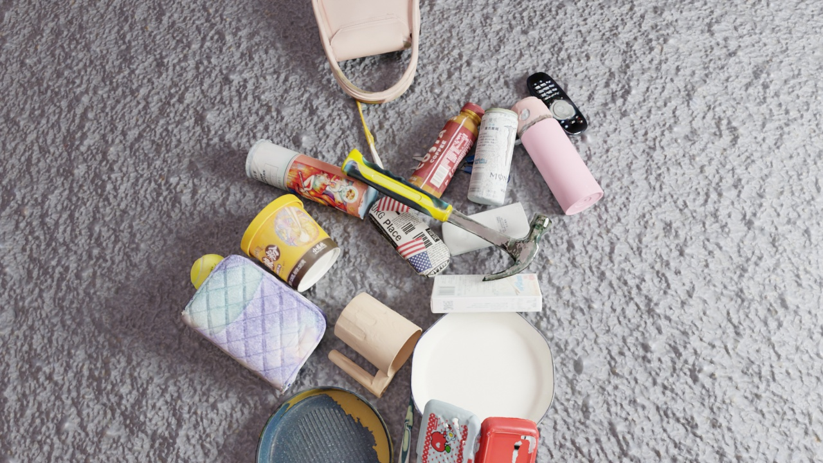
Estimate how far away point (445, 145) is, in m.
0.927
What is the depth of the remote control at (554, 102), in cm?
98.9
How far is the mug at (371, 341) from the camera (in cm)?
87.6
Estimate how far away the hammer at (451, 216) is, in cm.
88.9
